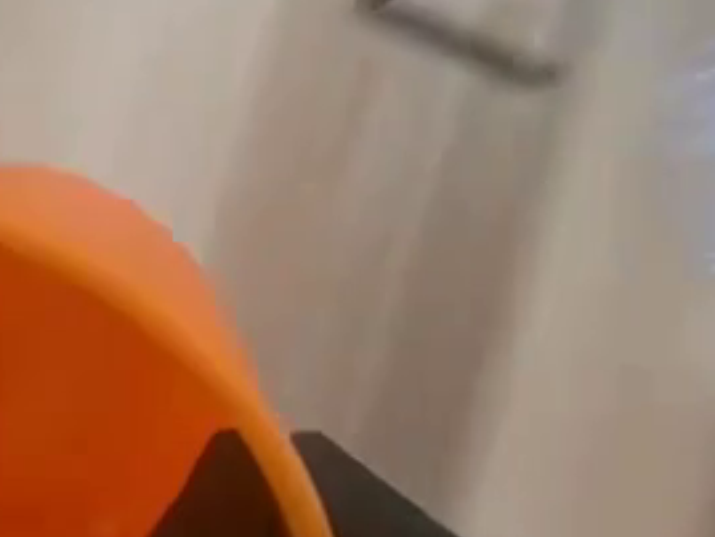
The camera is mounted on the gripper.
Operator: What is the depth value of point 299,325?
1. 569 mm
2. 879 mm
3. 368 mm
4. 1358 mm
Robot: 3.
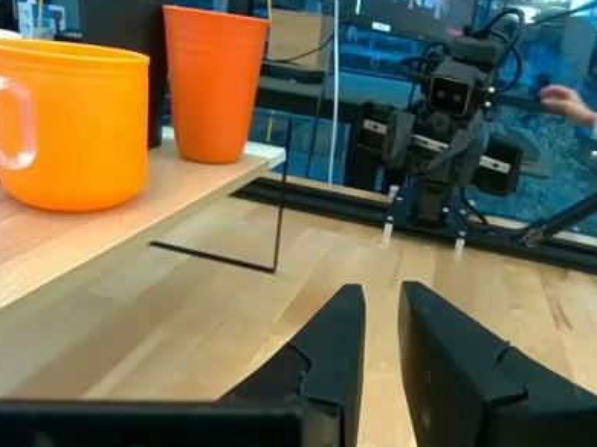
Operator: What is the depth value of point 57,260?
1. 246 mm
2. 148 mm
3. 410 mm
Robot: 1.
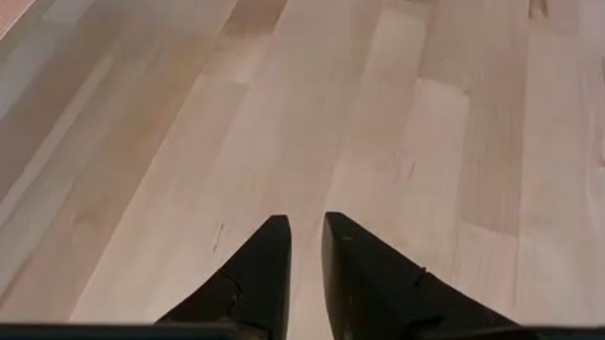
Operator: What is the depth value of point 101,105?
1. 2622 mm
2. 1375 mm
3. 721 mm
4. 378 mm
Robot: 4.
